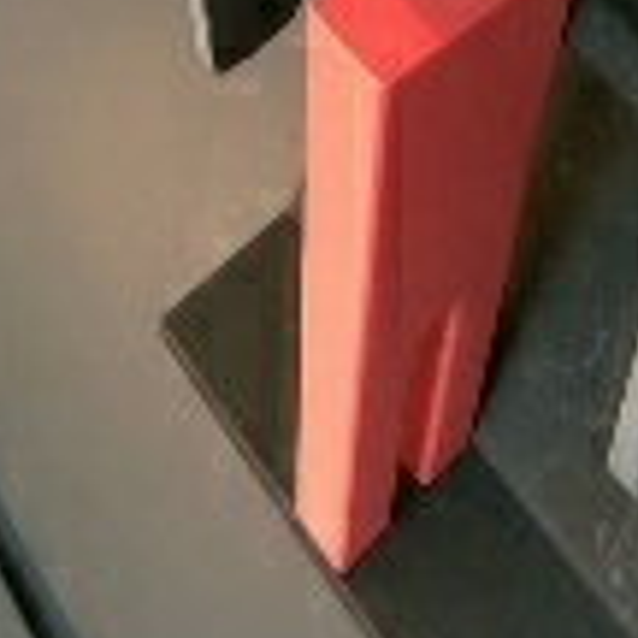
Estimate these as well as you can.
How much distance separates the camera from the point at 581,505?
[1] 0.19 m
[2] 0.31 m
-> 1
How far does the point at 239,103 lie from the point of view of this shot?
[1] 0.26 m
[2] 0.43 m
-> 1
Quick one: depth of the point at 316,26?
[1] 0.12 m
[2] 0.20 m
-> 1
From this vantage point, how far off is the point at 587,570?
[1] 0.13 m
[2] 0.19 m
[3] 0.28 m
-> 2
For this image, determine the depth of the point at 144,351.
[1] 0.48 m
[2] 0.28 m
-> 2
